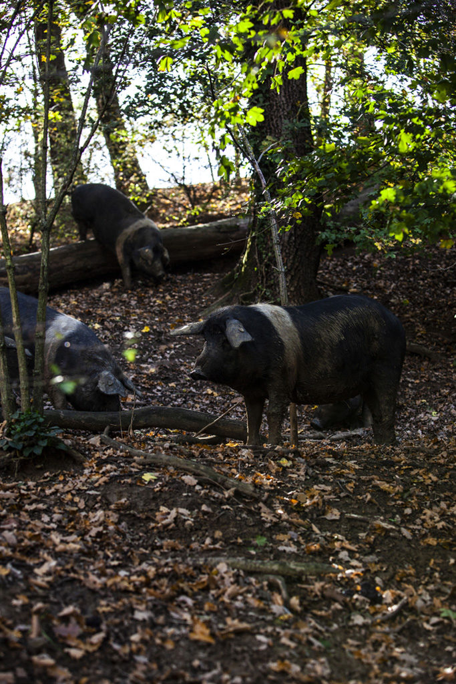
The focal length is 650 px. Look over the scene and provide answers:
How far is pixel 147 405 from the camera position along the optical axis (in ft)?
34.4

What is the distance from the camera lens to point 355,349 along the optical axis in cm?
822

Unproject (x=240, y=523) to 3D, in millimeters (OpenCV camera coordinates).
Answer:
(104, 1567, 5594)

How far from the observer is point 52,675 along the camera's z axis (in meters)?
3.44

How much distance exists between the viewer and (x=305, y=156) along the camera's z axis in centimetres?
698

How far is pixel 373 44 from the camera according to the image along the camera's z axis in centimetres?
925

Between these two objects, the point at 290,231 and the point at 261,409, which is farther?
the point at 290,231

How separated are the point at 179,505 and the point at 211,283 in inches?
406

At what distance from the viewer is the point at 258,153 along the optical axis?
489 inches

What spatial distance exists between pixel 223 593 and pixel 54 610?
3.86 ft

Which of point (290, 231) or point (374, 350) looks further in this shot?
point (290, 231)

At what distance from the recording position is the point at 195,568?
4816 millimetres

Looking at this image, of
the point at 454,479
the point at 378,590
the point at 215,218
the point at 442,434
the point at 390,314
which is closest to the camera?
the point at 378,590

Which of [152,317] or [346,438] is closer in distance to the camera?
[346,438]

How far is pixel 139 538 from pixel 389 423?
4588 mm

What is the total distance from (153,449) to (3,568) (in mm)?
2826

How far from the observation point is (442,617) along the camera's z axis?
4746 millimetres

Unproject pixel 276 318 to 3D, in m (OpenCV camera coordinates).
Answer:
(0.58, -0.29, 7.86)

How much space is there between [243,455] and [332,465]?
1004 mm

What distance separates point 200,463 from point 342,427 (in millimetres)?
4182

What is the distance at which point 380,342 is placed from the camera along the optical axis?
838cm

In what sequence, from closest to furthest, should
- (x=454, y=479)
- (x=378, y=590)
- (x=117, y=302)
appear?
(x=378, y=590) < (x=454, y=479) < (x=117, y=302)

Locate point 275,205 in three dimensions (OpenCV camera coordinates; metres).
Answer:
(0.59, -1.70, 8.05)
